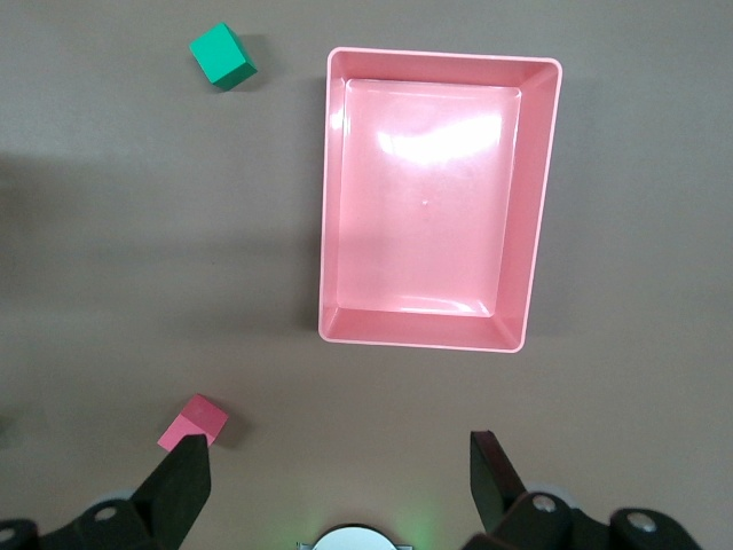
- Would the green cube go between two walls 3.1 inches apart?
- Yes
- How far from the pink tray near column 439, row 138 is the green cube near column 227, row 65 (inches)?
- 10.5 inches
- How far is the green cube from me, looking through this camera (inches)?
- 19.9 inches
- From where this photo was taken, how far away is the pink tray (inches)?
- 22.0 inches
